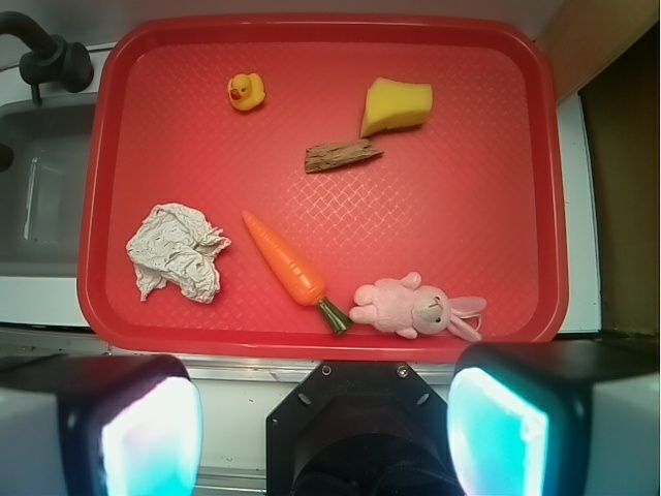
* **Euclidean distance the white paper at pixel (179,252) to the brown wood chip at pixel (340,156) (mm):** 155
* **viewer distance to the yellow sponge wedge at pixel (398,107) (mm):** 281
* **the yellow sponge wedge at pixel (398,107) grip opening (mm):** 54
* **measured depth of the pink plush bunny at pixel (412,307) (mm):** 259
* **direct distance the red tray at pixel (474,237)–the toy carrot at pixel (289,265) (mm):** 158
